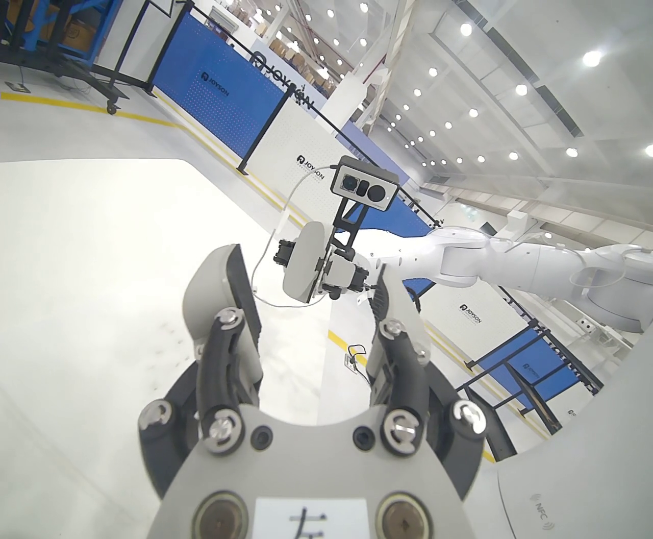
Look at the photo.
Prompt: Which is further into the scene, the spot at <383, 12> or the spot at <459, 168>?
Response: the spot at <459, 168>

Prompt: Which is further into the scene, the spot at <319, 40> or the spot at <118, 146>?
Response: the spot at <319, 40>

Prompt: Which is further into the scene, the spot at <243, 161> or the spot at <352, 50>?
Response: the spot at <352, 50>

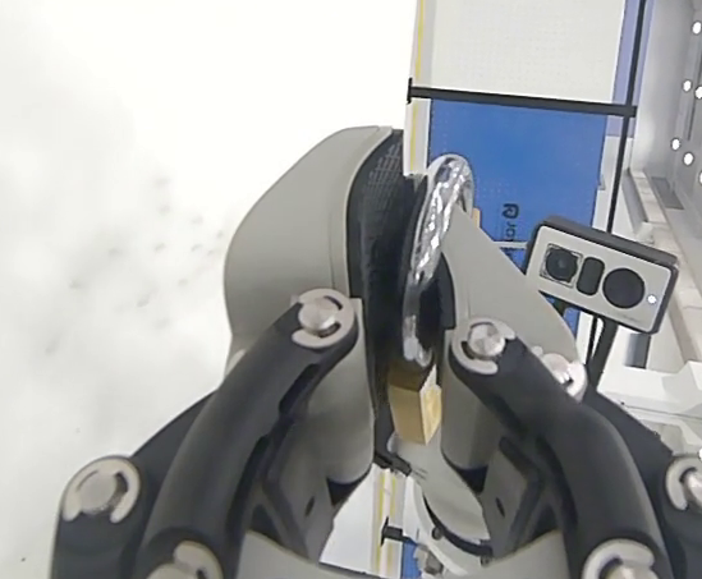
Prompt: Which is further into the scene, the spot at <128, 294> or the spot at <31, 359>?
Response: the spot at <128, 294>

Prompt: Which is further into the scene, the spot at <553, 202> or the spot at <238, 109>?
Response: the spot at <553, 202>

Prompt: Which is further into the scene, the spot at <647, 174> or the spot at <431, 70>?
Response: the spot at <647, 174>

